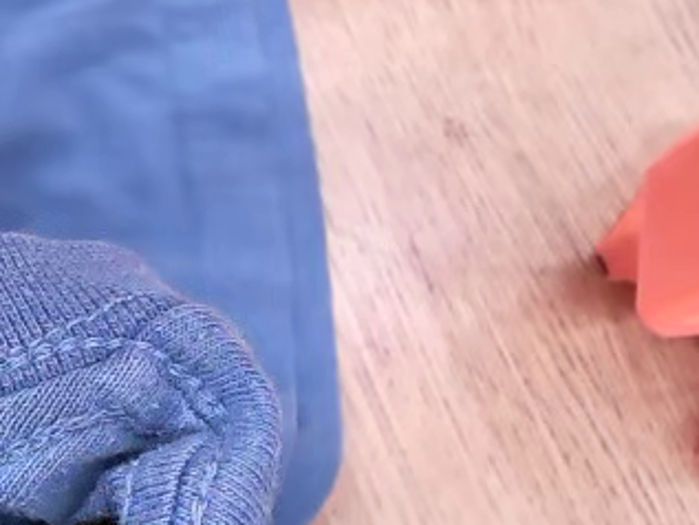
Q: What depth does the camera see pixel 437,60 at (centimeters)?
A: 23.9 cm
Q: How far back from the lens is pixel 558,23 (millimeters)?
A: 259 mm
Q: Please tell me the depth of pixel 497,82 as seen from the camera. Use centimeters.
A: 24.3 cm
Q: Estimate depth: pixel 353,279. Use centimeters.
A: 20.3 cm
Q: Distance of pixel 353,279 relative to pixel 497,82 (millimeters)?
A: 81 mm
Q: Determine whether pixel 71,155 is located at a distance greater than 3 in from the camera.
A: yes
